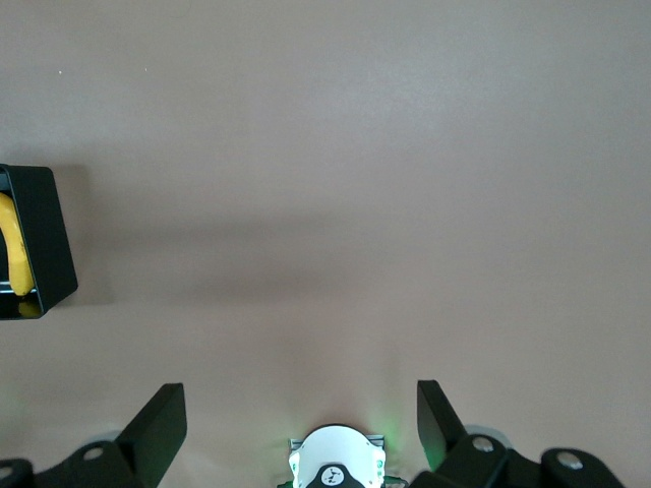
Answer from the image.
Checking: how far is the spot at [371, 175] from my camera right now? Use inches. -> approximately 25.1in
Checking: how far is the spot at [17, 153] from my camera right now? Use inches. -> approximately 25.7in
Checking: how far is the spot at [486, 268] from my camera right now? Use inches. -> approximately 26.3in
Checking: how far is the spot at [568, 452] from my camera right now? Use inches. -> approximately 3.8in
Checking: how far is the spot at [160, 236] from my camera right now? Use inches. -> approximately 26.8in
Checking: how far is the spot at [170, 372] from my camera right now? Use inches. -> approximately 29.5in
